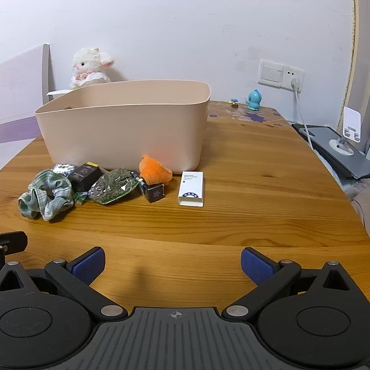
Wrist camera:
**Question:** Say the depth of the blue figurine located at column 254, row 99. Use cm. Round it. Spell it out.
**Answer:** sixty-five centimetres

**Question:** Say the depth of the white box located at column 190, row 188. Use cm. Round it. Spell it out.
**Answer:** twenty-nine centimetres

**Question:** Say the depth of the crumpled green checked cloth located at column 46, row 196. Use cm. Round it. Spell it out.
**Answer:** twenty-four centimetres

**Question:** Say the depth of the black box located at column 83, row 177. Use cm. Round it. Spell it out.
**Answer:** twenty-eight centimetres

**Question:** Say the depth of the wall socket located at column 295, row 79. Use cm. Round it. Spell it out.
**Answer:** sixty-four centimetres

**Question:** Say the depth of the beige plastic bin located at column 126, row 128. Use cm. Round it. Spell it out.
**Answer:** twenty-eight centimetres

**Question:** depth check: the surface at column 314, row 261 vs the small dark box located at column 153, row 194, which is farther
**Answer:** the small dark box located at column 153, row 194

